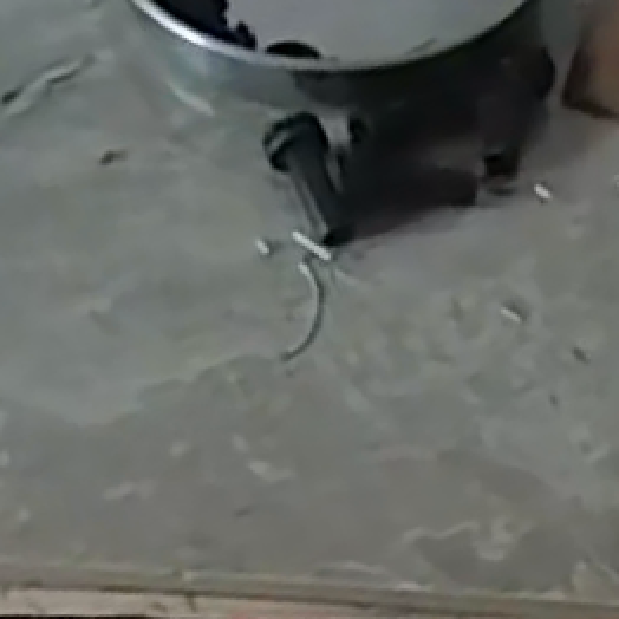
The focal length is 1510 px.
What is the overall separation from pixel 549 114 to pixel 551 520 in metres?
0.141

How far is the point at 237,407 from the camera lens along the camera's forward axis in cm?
39.5

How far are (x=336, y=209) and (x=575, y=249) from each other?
69 mm

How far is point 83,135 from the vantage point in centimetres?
45.3

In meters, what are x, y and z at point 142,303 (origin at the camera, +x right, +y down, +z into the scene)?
(-0.045, -0.001, 0.416)

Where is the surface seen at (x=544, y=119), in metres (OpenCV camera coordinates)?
(0.071, -0.057, 0.458)

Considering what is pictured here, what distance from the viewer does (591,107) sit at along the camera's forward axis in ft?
1.502

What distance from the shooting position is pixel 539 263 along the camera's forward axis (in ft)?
1.400

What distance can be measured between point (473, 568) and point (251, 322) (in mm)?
94

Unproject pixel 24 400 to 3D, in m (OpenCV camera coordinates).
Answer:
(-0.073, 0.024, 0.398)

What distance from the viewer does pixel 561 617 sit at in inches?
14.26

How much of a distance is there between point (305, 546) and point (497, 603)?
49mm

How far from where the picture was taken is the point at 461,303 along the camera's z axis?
41.6 centimetres

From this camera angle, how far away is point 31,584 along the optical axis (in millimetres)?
375

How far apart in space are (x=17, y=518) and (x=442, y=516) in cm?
10.5

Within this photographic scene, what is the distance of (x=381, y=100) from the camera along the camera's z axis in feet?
1.448

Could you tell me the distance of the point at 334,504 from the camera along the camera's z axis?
1.230 ft
